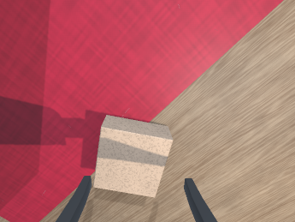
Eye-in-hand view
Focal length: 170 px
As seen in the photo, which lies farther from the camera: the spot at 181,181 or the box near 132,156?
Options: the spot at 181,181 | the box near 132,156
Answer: the spot at 181,181
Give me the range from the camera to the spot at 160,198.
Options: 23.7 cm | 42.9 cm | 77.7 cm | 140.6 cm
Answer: 23.7 cm
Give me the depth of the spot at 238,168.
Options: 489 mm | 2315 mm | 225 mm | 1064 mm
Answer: 225 mm
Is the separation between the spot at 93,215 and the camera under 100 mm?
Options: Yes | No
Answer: No
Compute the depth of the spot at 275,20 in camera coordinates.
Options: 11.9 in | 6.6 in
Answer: 6.6 in
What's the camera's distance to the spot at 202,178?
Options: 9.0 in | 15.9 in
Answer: 9.0 in
